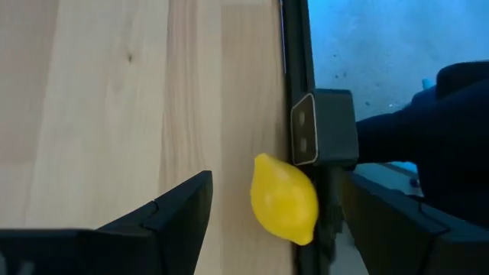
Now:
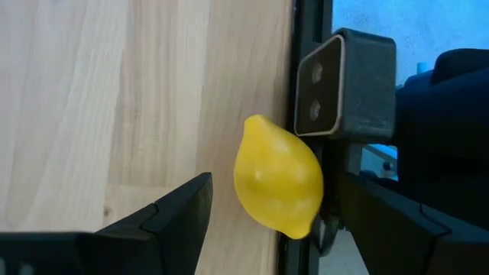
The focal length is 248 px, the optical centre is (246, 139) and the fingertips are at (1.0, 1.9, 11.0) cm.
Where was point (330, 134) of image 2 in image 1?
[313, 163]
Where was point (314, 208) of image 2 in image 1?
[313, 220]
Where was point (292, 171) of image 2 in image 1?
[292, 193]
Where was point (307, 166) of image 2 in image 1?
[304, 188]
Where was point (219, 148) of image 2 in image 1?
[238, 180]
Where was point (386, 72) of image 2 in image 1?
[348, 114]
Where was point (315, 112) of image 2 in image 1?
[304, 146]
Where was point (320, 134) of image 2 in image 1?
[308, 163]
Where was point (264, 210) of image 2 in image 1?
[276, 224]
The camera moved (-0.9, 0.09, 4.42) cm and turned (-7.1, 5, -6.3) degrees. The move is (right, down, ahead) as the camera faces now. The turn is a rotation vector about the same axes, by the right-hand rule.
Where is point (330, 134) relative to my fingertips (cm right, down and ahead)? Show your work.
Same point in image 1: (313, 163)
Lens distortion: small
With the camera's turn undone = (313, 163) rotated by (7.1, -5, 6.3) degrees = (289, 138)
Shift in x = 289 - 330 = -41 px
Pixels from centre = 289 - 246 = 43 px
Depth = (focal length * move right - pixels from centre * move ahead) / shift = (248 * (-0.9) - 43 * 4.42) / (-41) = (-223.2 - 190.06) / (-41) = -413.26 / (-41) = 10.1 cm
Right of the camera = (x - centre x) * depth / focal length = (330 - 246) * 10.1 / 248 = 3.4 cm
Down from the camera = (y - centre y) * depth / focal length = (134 - 139) * 10.1 / 248 = -0.2 cm
Offset = (right, down, depth) - fingertips = (3.4, -0.2, 10.1) - (1.0, 1.9, 11.0) = (2.4, -2.1, -0.9) cm
Would the fingertips close on that exact spot? no
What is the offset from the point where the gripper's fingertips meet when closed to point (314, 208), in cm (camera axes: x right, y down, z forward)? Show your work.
Same point in image 1: (313, 220)
Lens distortion: small
With the camera's turn undone = (313, 220) rotated by (7.1, -5, 6.3) degrees = (281, 191)
Shift in x = 281 - 314 = -33 px
Pixels from centre = 281 - 246 = 35 px
Depth = (focal length * move right - pixels from centre * move ahead) / shift = (248 * (-0.9) - 35 * 4.42) / (-33) = (-223.2 - 154.7) / (-33) = -377.9 / (-33) = 11.5 cm
Right of the camera = (x - centre x) * depth / focal length = (314 - 246) * 11.5 / 248 = 3.2 cm
Down from the camera = (y - centre y) * depth / focal length = (208 - 139) * 11.5 / 248 = 3.2 cm
Offset = (right, down, depth) - fingertips = (3.2, 3.2, 11.5) - (1.0, 1.9, 11.0) = (2.2, 1.3, 0.5) cm
Would the fingertips close on that exact spot? maybe
